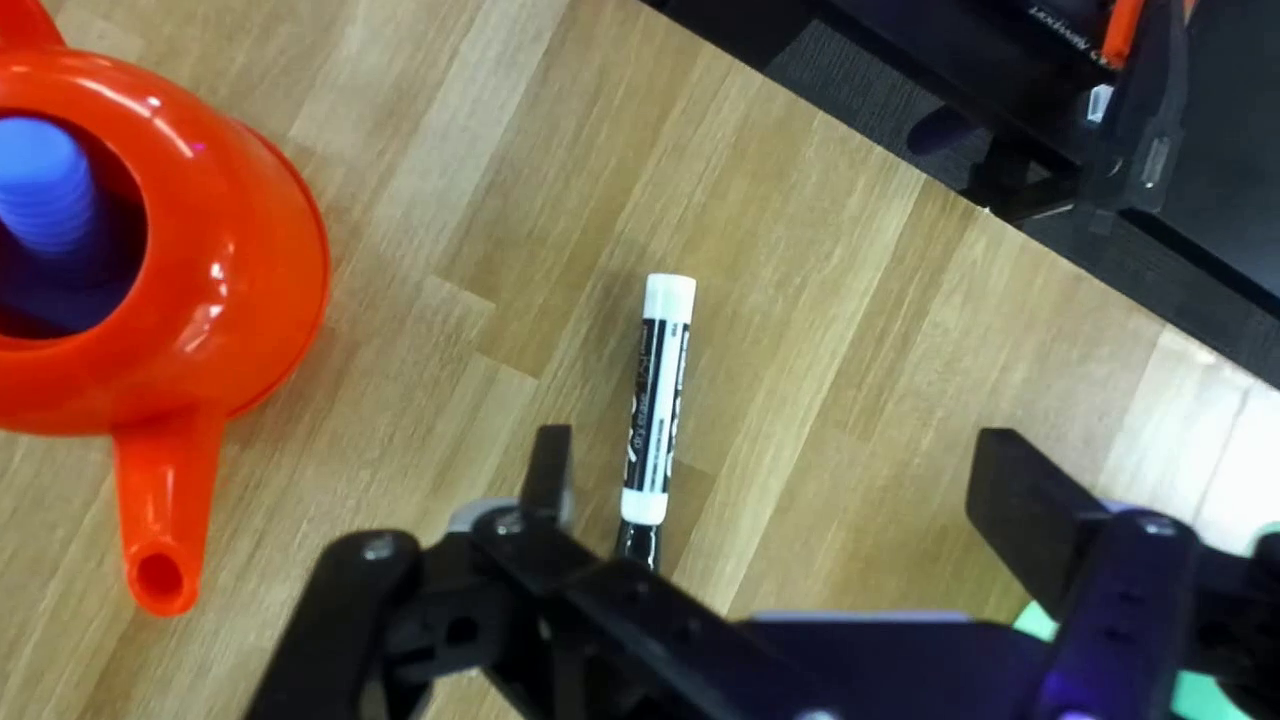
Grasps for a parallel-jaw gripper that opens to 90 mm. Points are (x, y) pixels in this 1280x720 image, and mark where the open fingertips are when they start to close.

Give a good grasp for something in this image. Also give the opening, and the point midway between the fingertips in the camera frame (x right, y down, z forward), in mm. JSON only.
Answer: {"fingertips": [[600, 404], [697, 415]], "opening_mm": 39, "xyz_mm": [4, 18, 284]}

